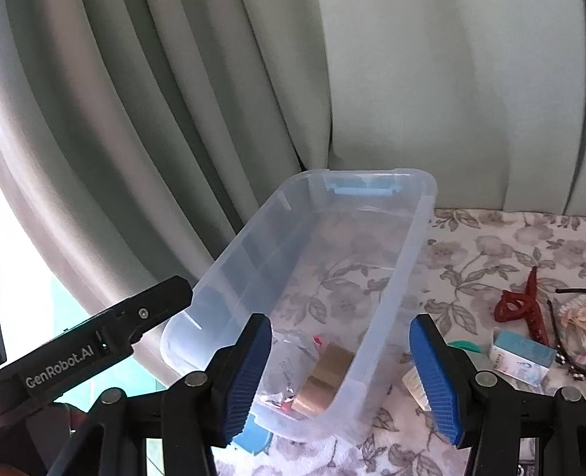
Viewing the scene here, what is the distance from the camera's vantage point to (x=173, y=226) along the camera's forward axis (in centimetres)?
34.0

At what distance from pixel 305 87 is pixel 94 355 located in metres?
0.411

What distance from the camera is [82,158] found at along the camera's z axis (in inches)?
10.38

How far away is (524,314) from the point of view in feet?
0.893

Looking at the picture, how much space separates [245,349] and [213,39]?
417 millimetres

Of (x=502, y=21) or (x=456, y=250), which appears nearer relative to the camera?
(x=502, y=21)

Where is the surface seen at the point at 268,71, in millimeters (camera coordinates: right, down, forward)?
(-44, -248, 409)

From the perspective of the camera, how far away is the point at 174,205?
0.331 m

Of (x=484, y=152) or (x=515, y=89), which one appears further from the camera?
(x=484, y=152)

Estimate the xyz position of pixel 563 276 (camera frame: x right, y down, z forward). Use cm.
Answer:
(36.1, 5.4, 28.8)

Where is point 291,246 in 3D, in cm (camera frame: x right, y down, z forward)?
(-0.3, 1.2, 43.8)

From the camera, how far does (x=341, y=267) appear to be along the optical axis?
0.480 m

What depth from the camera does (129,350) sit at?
10.0 centimetres

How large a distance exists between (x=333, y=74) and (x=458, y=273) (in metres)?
0.321

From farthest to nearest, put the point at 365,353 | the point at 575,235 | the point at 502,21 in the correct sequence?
the point at 575,235 → the point at 502,21 → the point at 365,353

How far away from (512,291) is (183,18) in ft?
1.838

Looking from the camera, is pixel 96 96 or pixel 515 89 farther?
pixel 515 89

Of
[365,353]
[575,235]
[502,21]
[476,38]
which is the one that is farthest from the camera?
[575,235]

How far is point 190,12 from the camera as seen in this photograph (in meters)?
0.309

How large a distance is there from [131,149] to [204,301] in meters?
0.179

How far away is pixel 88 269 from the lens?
28.2 centimetres

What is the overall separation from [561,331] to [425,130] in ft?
1.030

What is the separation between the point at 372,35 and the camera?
28.5 cm
